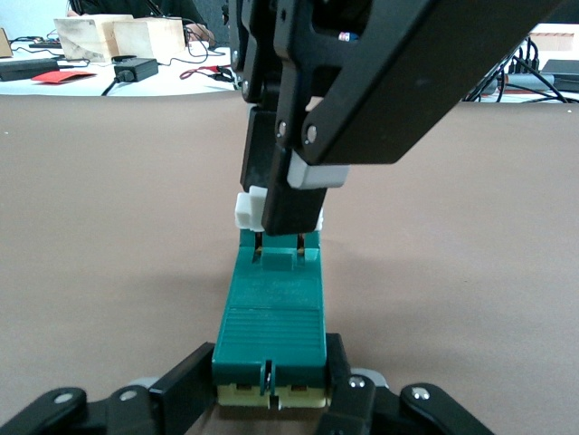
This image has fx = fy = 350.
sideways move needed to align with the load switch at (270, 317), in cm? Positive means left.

-0.2

